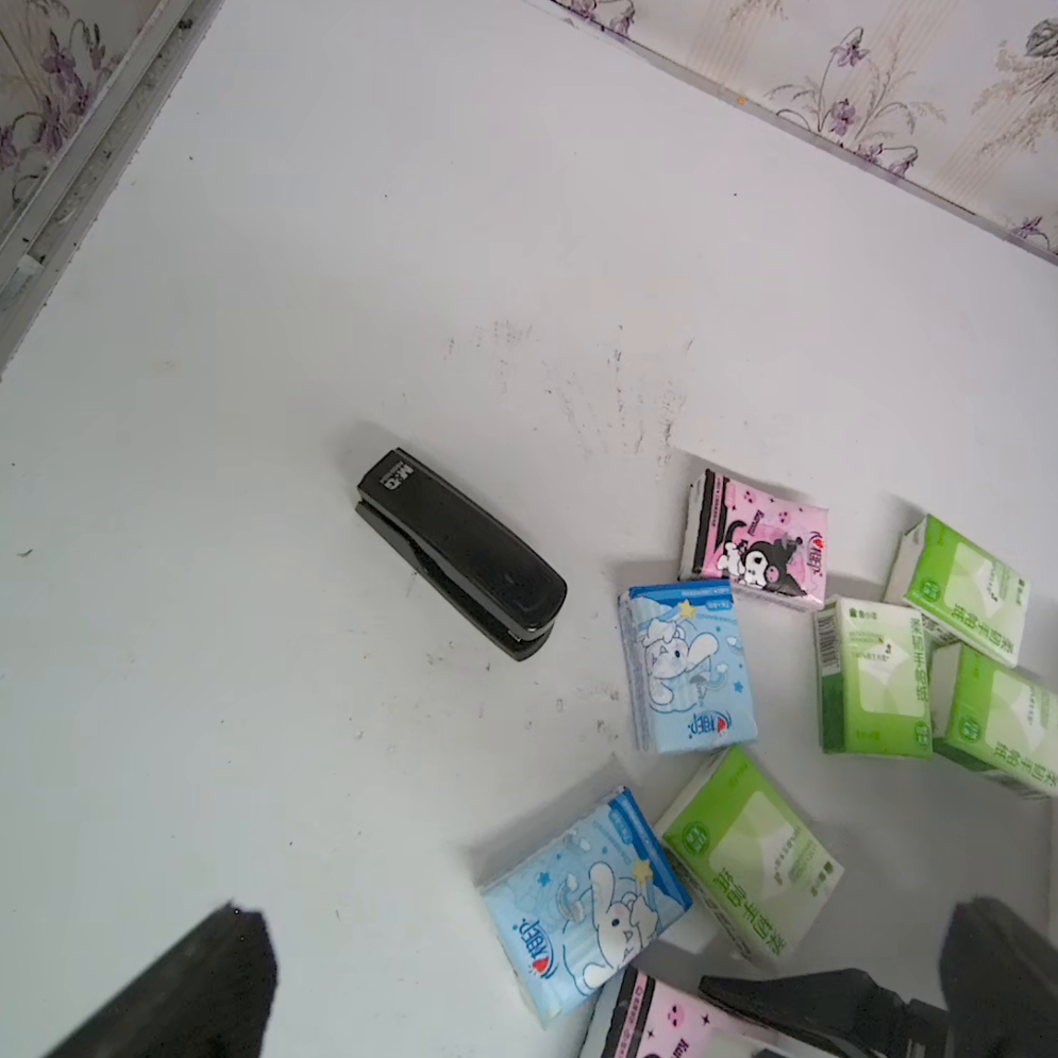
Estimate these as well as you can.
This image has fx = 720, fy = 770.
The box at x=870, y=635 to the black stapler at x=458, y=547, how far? about 21.2 cm
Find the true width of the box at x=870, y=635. about 5.7 cm
